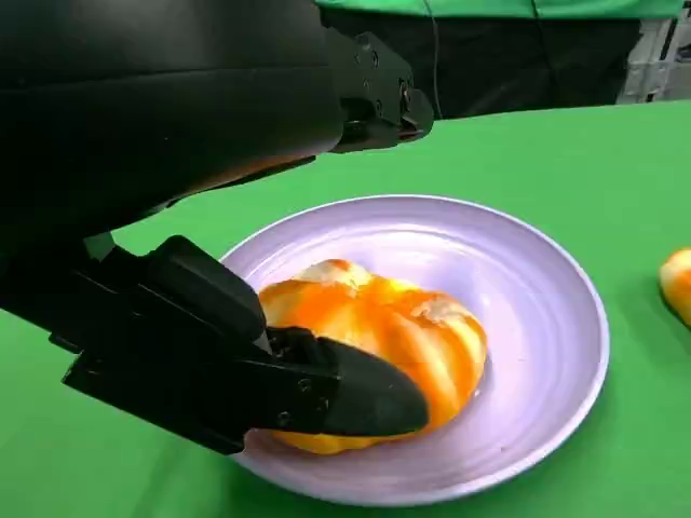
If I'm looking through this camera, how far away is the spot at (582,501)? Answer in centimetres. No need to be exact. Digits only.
15

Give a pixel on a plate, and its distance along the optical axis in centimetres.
(540,323), 21 cm

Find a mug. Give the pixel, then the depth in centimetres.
Not in the image

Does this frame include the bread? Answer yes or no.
Yes

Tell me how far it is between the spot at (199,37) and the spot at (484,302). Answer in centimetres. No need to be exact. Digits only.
19

